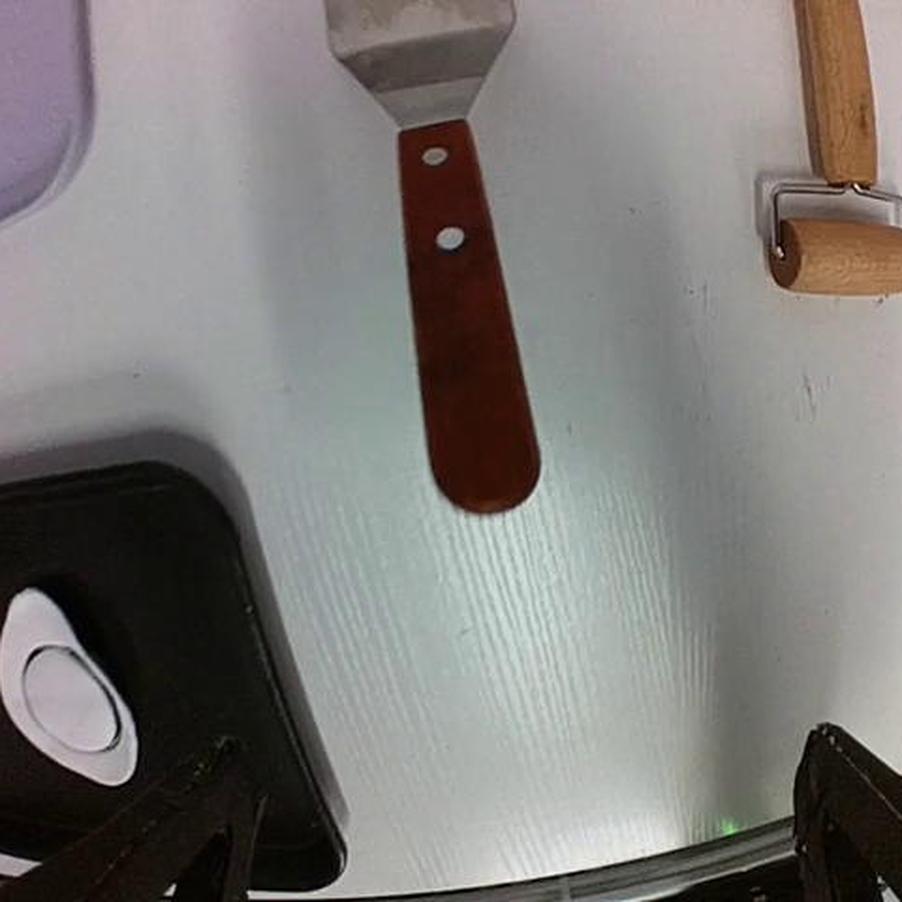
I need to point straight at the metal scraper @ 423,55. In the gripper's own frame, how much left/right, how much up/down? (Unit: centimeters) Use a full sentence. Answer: Aligning the claw with the metal scraper @ 423,55 in gripper coordinates takes 3.5 centimeters left and 12.8 centimeters up.
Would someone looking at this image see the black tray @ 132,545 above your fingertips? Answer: Yes.
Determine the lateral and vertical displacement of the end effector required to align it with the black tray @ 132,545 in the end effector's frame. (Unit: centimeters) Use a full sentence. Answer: The alignment correction needed for the black tray @ 132,545 in the gripper frame is 17.1 centimeters left and 5.8 centimeters down.
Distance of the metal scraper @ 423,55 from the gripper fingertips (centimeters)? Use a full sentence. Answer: The gap between the jaw tips and the metal scraper @ 423,55 is about 23.1 centimeters.
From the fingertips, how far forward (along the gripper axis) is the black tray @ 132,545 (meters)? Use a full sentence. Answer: Along the gripper's pointing direction, the black tray @ 132,545 lies ahead of the fingertips by 0.144 meters.
